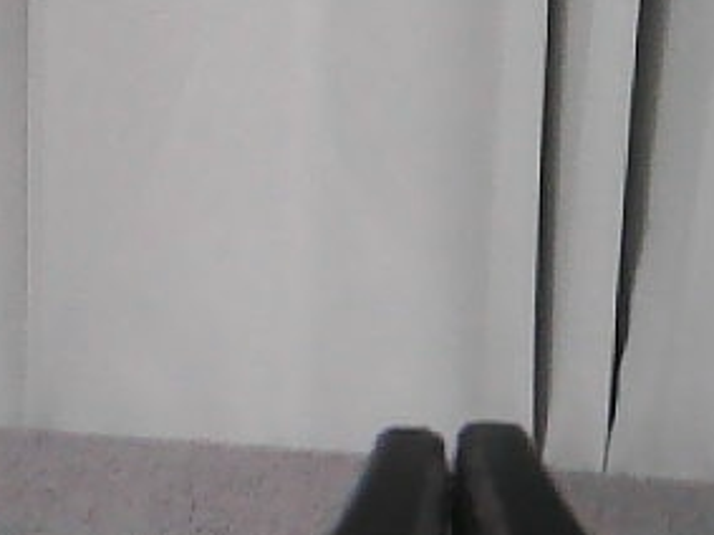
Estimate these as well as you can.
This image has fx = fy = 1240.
(1) Using depth, how far is the spot at pixel <362, 430> from the spot at pixel <682, 162>?
Solution: Just about 0.217 metres.
(2) What distance is the spot at pixel <245, 253> from the camera at?
Solution: I'd estimate 0.640 metres.
(3) How far off is the spot at pixel <296, 455> from the spot at pixel <245, 253>?
Solution: Best guess: 0.112 metres.
(4) Under 0.9 metres from the camera, the spot at pixel <684, 336>? Yes or no?
Solution: Yes.
